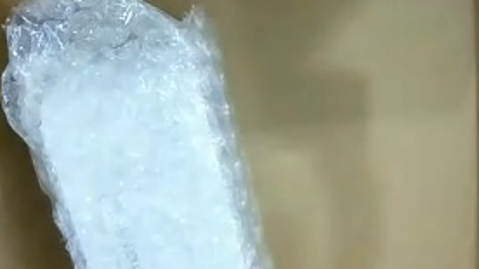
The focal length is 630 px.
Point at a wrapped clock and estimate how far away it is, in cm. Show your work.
Location: (144, 235)
Edges: (66, 249), (254, 201)
Size in pixels = sqrt((254 - 66)^2 + (249 - 201)^2) = 194 px
Physical size: about 5.8 cm
Distance from the camera = focal length * physical size / size in pixels = 630 * 5.8 / 194 = 18.8 cm
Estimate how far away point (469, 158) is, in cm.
24.8
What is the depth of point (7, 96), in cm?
16.4
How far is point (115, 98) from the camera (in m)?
0.163
